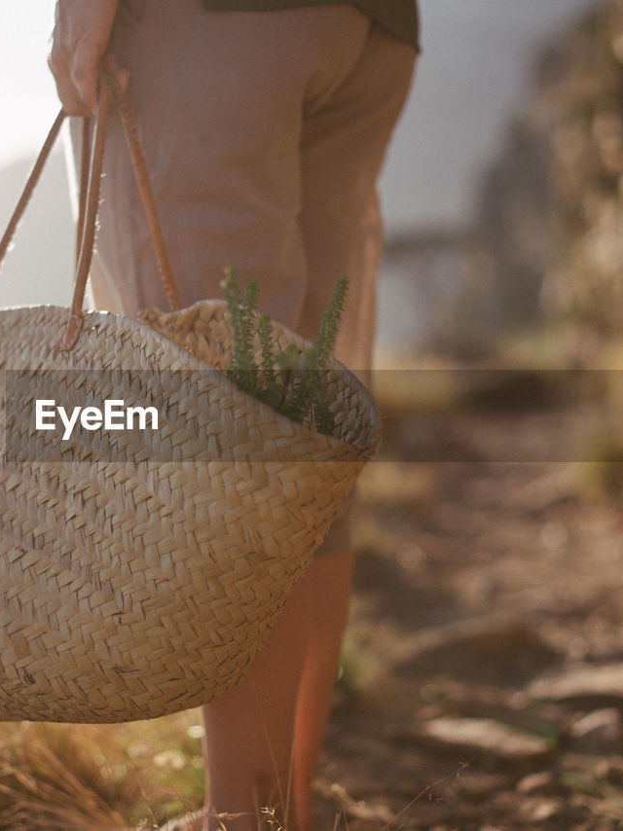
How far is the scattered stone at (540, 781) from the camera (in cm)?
155.9
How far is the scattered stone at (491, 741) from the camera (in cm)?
174.3
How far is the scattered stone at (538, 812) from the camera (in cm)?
146.8
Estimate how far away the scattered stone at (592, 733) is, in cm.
172.2
